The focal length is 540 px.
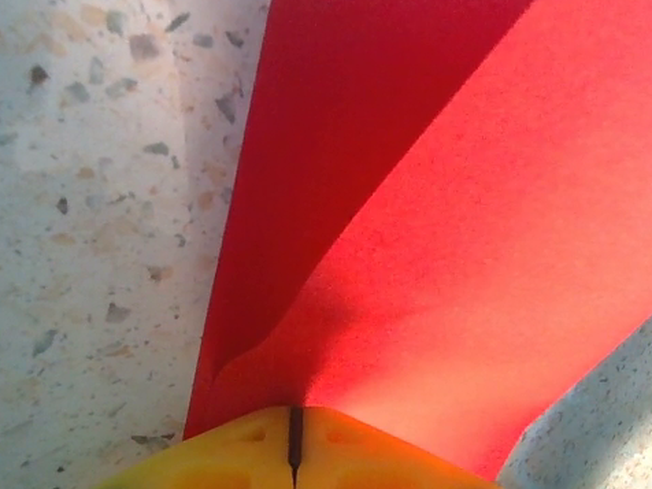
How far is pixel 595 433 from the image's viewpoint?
0.191 meters

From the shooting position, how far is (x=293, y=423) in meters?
0.081

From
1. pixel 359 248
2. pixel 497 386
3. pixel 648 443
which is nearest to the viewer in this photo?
pixel 359 248

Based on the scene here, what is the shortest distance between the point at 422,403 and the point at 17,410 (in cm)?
7.9

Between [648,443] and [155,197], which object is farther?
[648,443]

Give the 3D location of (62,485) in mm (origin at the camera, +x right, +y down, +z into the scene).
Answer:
(-36, 33, 70)

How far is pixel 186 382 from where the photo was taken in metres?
0.077

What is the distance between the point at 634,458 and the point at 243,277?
225 millimetres

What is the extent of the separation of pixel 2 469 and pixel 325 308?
50mm

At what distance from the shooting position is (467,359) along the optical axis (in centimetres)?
11.9

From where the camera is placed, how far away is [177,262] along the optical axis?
70 mm

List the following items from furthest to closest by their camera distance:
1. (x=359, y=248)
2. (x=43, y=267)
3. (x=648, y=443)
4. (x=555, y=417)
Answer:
1. (x=648, y=443)
2. (x=555, y=417)
3. (x=359, y=248)
4. (x=43, y=267)

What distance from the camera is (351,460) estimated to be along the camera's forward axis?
2.82 inches

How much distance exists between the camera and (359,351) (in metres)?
0.096

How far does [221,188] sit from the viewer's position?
0.070 metres

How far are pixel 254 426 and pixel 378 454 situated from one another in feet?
0.064

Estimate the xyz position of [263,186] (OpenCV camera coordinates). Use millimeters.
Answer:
(-9, -8, 73)

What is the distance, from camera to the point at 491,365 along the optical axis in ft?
0.413

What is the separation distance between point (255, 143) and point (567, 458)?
16.8 centimetres

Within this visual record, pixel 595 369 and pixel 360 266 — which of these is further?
pixel 595 369

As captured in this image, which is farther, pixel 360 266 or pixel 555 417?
pixel 555 417

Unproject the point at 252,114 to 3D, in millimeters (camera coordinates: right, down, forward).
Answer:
(-10, -17, 69)
